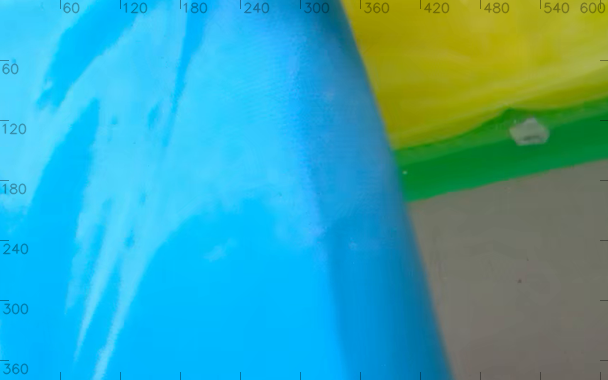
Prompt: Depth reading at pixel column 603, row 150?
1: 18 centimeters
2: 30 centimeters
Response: 1: 18 centimeters

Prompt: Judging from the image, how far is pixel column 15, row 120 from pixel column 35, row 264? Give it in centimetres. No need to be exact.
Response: 4 centimeters

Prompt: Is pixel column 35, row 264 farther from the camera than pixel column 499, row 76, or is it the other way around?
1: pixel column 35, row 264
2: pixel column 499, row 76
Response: 2: pixel column 499, row 76

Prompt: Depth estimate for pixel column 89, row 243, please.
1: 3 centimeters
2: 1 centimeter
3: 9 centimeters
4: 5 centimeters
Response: 3: 9 centimeters

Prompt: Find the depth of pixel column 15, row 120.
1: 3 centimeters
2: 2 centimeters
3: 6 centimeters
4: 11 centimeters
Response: 4: 11 centimeters

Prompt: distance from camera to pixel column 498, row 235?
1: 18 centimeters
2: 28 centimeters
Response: 2: 28 centimeters

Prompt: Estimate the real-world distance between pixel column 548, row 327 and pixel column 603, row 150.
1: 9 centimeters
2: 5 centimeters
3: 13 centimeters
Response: 3: 13 centimeters

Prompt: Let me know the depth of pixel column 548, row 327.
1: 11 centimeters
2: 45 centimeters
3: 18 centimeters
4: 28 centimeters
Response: 4: 28 centimeters

